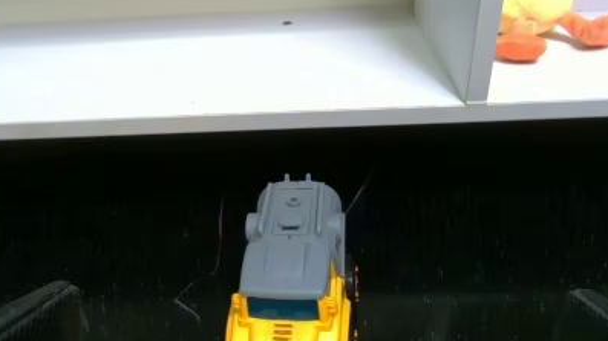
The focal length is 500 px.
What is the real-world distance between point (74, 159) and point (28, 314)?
0.394 metres

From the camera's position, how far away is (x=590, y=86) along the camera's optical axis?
12.69 inches

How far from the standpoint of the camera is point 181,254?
1.097ft

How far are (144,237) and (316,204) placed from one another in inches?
5.88

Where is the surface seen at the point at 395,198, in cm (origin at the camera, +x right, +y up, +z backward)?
(7.0, -2.1, -38.2)

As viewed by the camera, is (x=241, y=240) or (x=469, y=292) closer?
(x=469, y=292)

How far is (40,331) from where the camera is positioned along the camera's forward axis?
0.084 metres

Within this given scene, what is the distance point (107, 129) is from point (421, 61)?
22.3 centimetres

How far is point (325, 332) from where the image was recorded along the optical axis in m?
0.224

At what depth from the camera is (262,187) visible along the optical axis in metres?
0.398

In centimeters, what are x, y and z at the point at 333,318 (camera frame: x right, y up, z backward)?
(1.3, -6.8, -22.7)

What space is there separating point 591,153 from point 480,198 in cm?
12.6

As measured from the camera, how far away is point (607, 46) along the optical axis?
14.72 inches

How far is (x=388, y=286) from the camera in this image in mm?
307

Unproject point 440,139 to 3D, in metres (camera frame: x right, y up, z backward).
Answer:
(0.123, 0.028, -0.452)

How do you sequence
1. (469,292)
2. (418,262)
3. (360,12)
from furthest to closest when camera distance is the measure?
(360,12) > (418,262) > (469,292)

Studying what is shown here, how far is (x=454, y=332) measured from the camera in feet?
0.909

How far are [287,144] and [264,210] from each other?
0.194 metres

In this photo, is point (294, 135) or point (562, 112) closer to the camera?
point (562, 112)

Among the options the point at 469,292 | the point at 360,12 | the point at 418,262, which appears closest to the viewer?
the point at 469,292

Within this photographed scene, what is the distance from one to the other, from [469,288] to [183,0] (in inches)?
14.20

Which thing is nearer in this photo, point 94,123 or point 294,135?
point 94,123

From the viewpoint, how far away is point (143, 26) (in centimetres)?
45.7
